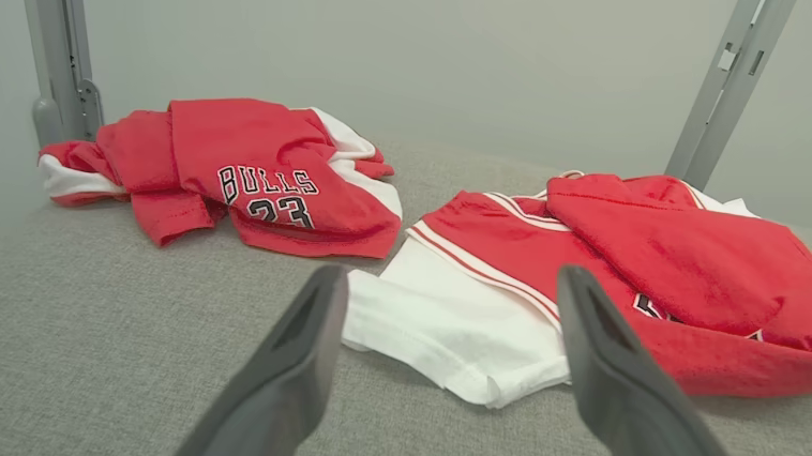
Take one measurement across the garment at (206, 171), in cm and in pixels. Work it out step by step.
Physical size ≈ 24.0 cm
Endpoints: (39, 160), (391, 185)
Size in the image = sqrt((391 - 39)^2 + (185 - 160)^2) = 353 px
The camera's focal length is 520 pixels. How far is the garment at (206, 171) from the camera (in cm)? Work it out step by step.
Distance = focal length * physical size / size in the image = 520 * 24.0 / 353 = 35.4 cm
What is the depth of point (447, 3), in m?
0.755
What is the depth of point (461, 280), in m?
0.321
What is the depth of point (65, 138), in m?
0.809
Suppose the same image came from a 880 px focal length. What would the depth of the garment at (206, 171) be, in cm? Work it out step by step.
Distance = focal length * physical size / size in the image = 880 * 24.0 / 353 = 59.8 cm
